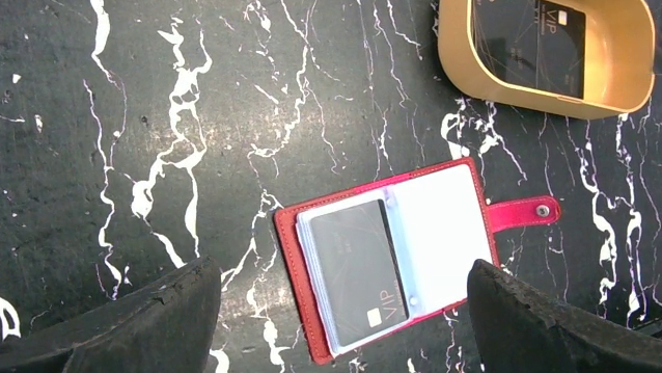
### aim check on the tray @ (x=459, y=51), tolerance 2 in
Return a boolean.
false

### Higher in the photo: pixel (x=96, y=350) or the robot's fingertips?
In the photo, the robot's fingertips appear higher than pixel (x=96, y=350).

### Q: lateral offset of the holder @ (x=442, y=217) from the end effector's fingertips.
That's 6.8 cm to the right.

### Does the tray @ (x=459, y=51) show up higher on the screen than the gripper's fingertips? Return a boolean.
True.

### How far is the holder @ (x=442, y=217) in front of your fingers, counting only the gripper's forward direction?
11.9 cm ahead.

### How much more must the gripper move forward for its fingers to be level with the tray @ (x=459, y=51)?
Still 19.3 cm.

